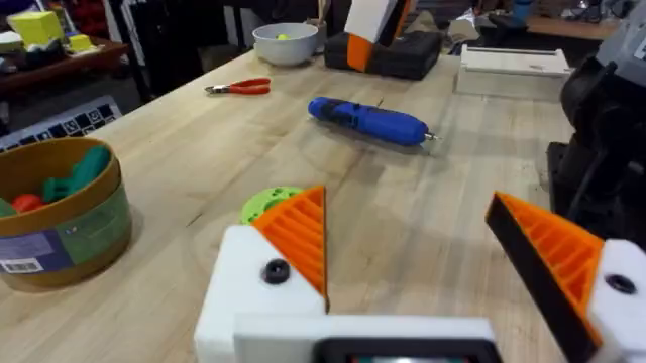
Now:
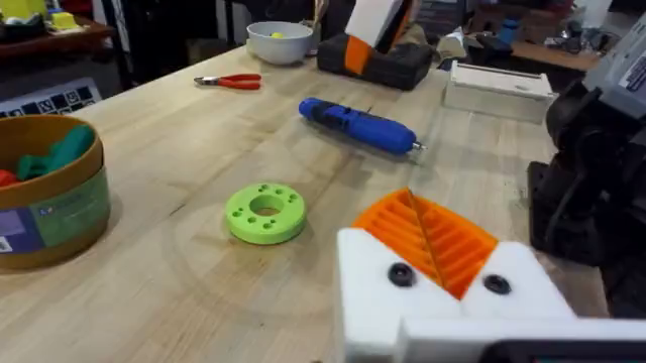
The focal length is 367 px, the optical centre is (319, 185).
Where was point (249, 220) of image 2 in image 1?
hidden
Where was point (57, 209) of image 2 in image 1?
[81, 228]
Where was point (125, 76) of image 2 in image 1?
[143, 90]
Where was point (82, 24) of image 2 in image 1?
[97, 44]
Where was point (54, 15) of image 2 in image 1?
[70, 38]
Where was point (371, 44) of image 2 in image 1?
[372, 40]
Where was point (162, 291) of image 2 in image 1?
[184, 300]
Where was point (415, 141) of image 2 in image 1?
[427, 132]
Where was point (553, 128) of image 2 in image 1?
[568, 107]
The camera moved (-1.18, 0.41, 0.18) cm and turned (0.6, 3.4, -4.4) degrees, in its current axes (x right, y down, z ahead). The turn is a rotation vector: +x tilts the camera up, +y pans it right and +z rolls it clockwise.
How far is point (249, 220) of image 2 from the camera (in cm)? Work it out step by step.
Same point in image 1: hidden, so can't triangulate
Depth ≈ 39.2 cm
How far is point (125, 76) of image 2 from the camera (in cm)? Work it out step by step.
Same point in image 1: (143, 90)
Lens distortion: small
With the camera's turn undone = (143, 90) rotated by (-0.6, -3.4, 4.4) degrees = (124, 77)
Shift in x = 124 − 125 = -1 px, too small to triangulate
Depth ≈ 252.3 cm
